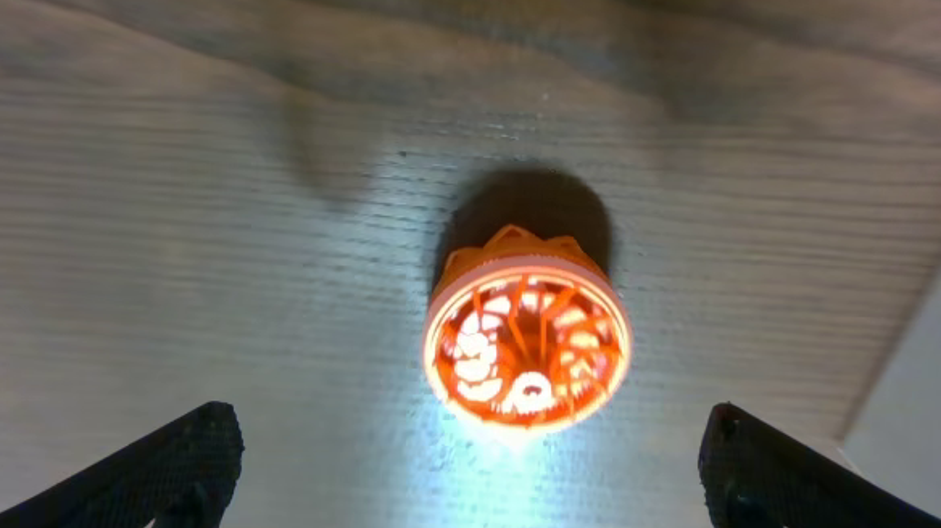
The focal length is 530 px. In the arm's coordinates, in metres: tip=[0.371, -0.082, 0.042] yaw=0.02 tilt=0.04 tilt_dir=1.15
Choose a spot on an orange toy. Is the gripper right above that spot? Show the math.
Orange toy: at (527, 340)
Where the gripper would land: (454, 337)
Offset right in the image: about 0.017 m
Offset up in the image: about 0.001 m
Image right, in the arm's axes = (cos(yaw), sin(yaw)) = (cos(0.02), sin(0.02)) = (1.000, 0.020)
Image up, in the arm's axes = (-sin(yaw), cos(yaw)) = (-0.020, 1.000)
Move = offset right * image right + offset up * image up = 0.017 * (1.000, 0.020) + 0.001 * (-0.020, 1.000) = (0.017, 0.001) m
Goal = tip + move = (0.371, -0.082) + (0.017, 0.001) = (0.388, -0.081) m
Distance to move = sqrt(0.017^2 + 0.001^2) = 0.017 m
Lined up (within 0.02 m)? 0.017 < 0.02, so yes
